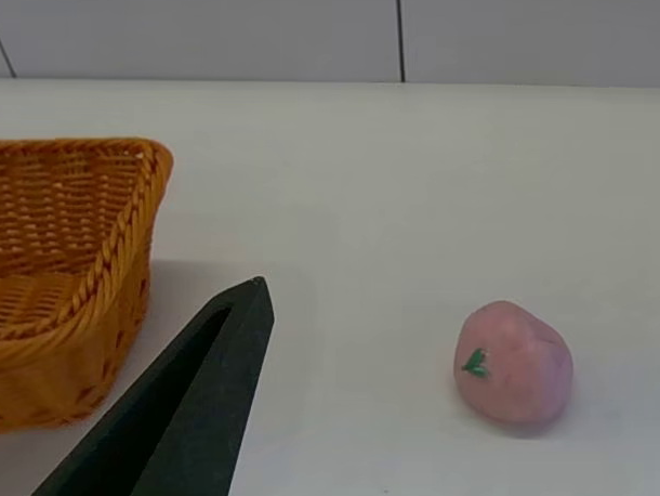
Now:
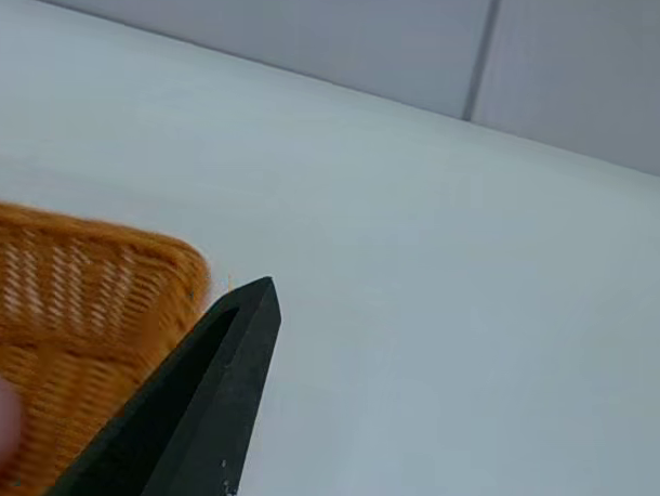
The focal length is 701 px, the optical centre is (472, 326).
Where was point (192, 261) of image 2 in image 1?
[154, 149]
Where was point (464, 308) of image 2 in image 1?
[422, 197]
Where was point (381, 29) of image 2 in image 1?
[308, 17]
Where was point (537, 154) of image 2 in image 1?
[472, 95]
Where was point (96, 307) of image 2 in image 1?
[82, 217]
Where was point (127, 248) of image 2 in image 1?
[101, 151]
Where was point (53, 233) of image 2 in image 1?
[34, 150]
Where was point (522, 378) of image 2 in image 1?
[484, 232]
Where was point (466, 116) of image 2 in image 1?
[402, 79]
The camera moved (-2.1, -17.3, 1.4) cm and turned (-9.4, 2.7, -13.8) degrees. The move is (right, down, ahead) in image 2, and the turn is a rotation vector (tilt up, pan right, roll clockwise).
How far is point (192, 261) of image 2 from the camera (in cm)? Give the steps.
Match in image 1: (154, 149)
Lens distortion: small
Corrected for the turn = (154, 149) rotated by (9.4, -2.7, 13.8) degrees = (161, -68)
Parallax in y = -68 − 261 = -329 px
Pixels from centre = -68 − 326 = -394 px
Depth = (focal length × move down − pixels from centre × move ahead) ÷ parallax = (701 × (-17.3) − (-394) × 1.4) ÷ (-329) = (-12127.3 − (-551.6)) ÷ (-329) = -11575.7 ÷ (-329) = 35.2 cm
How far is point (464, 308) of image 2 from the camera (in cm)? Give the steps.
Match in image 1: (422, 197)
Lens distortion: small
Corrected for the turn = (422, 197) rotated by (9.4, -2.7, 13.8) degrees = (434, 61)
Parallax in y = 61 − 308 = -247 px
Pixels from centre = 61 − 326 = -265 px
Depth = (focal length × move down − pixels from centre × move ahead) ÷ parallax = (701 × (-17.3) − (-265) × 1.4) ÷ (-247) = (-12127.3 − (-371)) ÷ (-247) = -11756.3 ÷ (-247) = 47.6 cm
